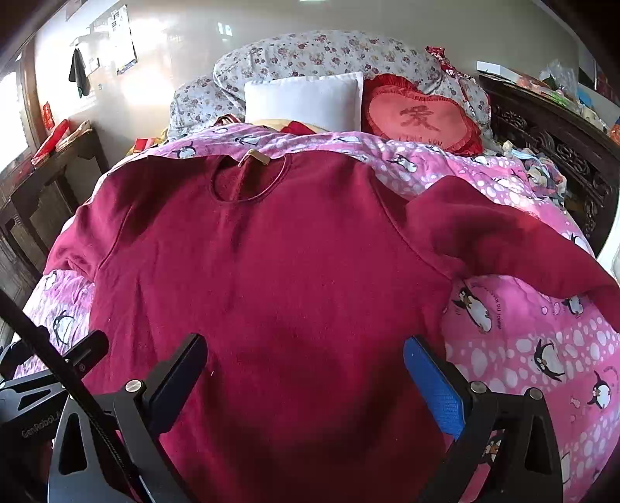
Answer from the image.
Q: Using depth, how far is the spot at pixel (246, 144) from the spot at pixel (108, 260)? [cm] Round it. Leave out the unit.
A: 30
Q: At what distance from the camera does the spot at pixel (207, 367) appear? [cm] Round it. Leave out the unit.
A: 16
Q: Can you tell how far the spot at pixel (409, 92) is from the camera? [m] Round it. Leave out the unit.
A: 0.59
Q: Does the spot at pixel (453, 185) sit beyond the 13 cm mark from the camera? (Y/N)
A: Y.
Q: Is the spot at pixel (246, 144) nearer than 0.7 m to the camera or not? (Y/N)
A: Y.
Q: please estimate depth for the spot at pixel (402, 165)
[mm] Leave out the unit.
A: 333
